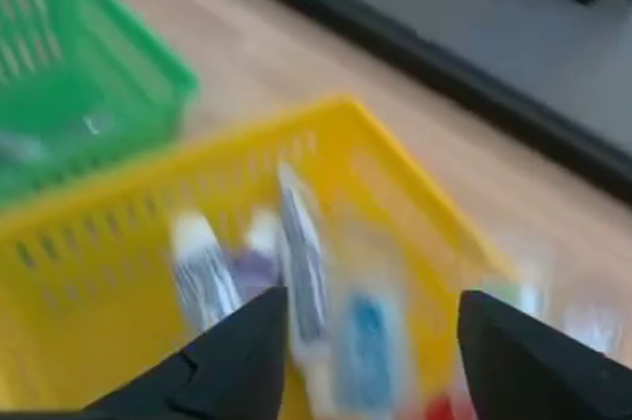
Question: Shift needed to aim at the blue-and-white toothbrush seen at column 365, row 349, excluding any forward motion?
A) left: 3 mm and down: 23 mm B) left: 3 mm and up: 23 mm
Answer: A

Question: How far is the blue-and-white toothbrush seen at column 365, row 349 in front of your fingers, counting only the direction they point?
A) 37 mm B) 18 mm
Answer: B

